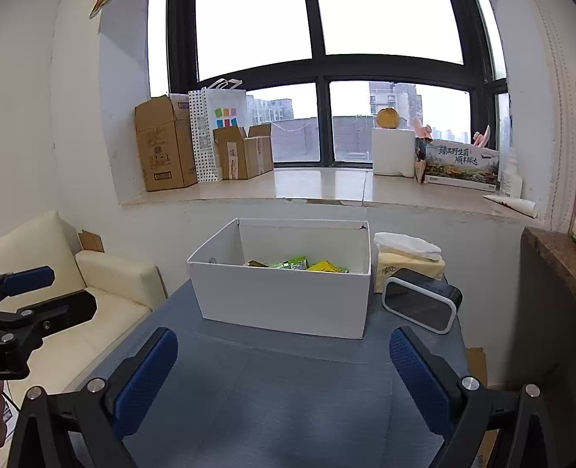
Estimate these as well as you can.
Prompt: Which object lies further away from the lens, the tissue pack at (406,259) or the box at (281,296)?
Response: the tissue pack

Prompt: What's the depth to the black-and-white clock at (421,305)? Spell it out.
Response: thirty-six centimetres

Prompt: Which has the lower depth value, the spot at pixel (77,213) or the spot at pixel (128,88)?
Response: the spot at pixel (128,88)

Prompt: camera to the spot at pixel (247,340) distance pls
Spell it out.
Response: thirty-eight centimetres

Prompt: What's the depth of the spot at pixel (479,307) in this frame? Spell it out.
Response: fifty-eight centimetres

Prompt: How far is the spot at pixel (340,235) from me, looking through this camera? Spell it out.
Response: fifty-two centimetres

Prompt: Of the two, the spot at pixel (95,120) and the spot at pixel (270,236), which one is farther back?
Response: the spot at pixel (95,120)

